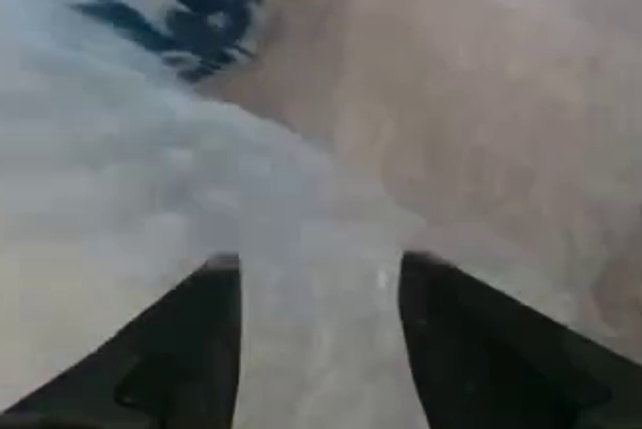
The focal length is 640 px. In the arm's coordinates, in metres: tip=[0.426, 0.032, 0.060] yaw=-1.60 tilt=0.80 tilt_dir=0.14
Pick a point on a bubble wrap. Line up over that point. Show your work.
Bubble wrap: pixel (318, 359)
Going straight down, the gripper lands at: (347, 341)
Offset right in the picture: about -0.008 m
Offset up in the picture: about -0.004 m
Picture right, in the arm's axes = (cos(yaw), sin(yaw)) = (cos(-1.60), sin(-1.60)) = (-0.029, -1.000)
Picture up, in the arm's axes = (-sin(yaw), cos(yaw)) = (1.000, -0.029)
Move = offset right * picture right + offset up * picture up = -0.008 * (-0.029, -1.000) + (-0.004) * (1.000, -0.029) = (-0.004, 0.008) m
New position = tip + move = (0.426, 0.032) + (-0.004, 0.008) = (0.422, 0.040) m
Length of the move = sqrt((-0.004)^2 + 0.008^2) = 0.009 m
Lined up before the move (within 0.02 m)? 0.009 < 0.02, so yes
